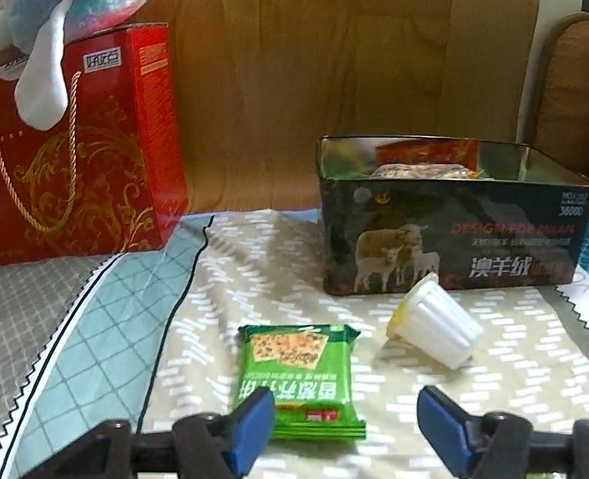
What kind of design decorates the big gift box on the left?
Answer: Gold swirling scrollwork
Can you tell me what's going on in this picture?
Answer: A gripper faces a green snack packet and a small white cup on a patterned cloth, with a red gift box and a dark open box behind them.
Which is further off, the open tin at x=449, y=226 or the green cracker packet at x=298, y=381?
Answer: The open tin.
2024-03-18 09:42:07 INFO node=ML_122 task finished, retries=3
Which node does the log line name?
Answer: The log line names node ML_122.
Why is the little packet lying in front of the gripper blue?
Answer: It's green, not blue.
